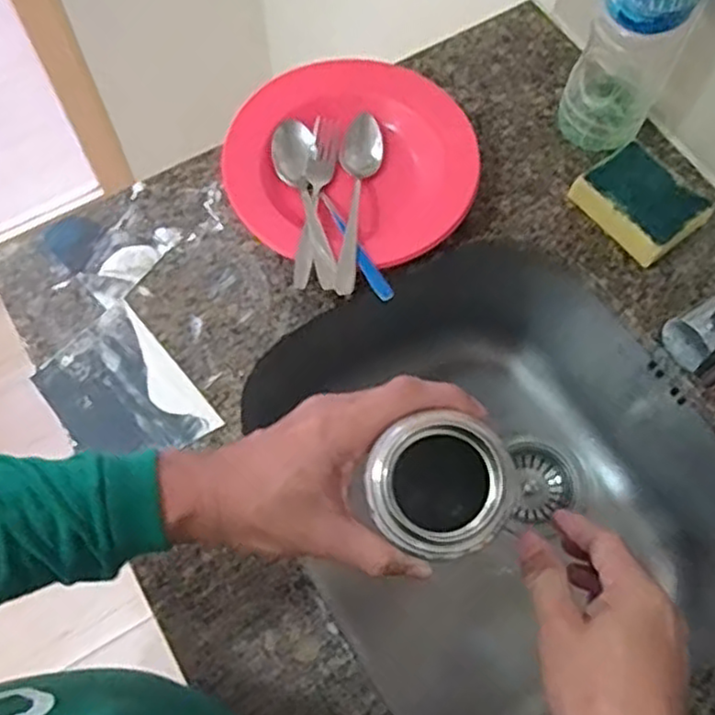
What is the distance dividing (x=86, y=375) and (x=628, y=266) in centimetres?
46.6

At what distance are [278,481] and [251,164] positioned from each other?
36.3cm

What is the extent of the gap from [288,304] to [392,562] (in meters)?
0.286

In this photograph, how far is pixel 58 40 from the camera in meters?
1.460

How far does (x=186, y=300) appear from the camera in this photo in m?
0.618

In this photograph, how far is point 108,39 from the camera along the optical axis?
150.9 centimetres

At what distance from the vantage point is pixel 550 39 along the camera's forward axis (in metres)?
0.737

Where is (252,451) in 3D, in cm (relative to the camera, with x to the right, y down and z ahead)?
(-5.8, 5.2, 39.7)

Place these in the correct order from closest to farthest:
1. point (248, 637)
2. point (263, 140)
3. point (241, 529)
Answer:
point (241, 529), point (248, 637), point (263, 140)

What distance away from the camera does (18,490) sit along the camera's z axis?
356mm

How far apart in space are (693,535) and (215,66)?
1.412m

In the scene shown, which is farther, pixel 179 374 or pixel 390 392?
pixel 179 374

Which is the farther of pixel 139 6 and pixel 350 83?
pixel 139 6

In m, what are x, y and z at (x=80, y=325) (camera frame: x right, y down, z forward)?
(-0.234, -0.027, 0.606)

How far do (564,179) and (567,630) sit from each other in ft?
1.409

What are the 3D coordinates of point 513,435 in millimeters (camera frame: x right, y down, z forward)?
(174, 87, 813)

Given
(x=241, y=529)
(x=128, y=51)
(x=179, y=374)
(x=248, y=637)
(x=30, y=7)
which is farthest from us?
(x=128, y=51)

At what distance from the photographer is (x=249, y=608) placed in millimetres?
511

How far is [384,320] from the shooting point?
810mm

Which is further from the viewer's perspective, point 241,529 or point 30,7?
point 30,7

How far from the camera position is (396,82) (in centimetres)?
67.2

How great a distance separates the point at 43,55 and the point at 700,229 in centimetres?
132.1

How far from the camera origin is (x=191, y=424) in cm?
56.8
